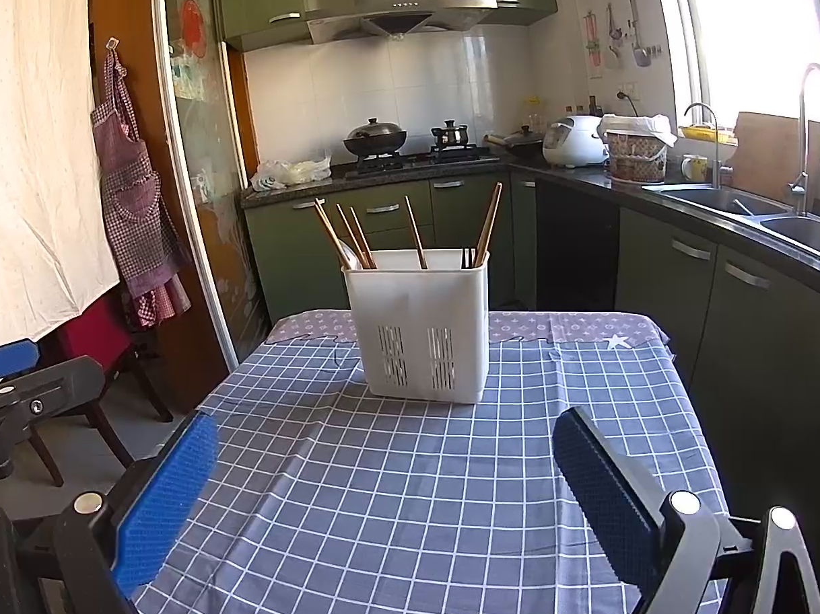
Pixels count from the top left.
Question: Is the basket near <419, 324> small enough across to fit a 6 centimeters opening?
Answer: No

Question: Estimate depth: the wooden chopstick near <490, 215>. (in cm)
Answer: Approx. 40.2 centimeters

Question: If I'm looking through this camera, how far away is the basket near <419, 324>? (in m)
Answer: Approx. 0.414 meters

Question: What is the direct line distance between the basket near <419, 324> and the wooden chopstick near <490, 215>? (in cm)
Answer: Approx. 13.2 centimeters

